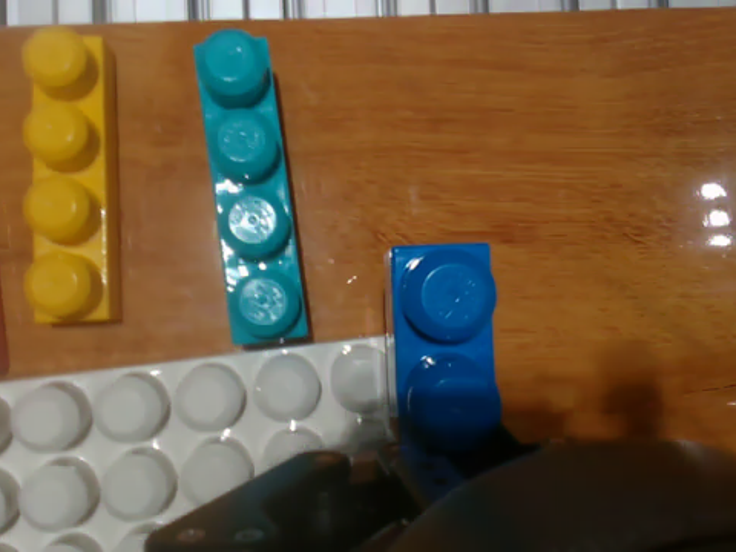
What's the range from the camera to the spot at (641, 100) (centimetres)?

34.2 cm

Tell me if the spot at (675, 249) is farther away than the spot at (367, 431).

Yep

what is distance of the spot at (299, 362) to the camera
Answer in centimetres.

28.5 cm

Guess how far the spot at (134, 186) is from the lens. Answer in centimetres.

31.6 cm

I want to know how far the spot at (641, 100) is from the spot at (367, 431). Answer in centimetres.

20.6 cm

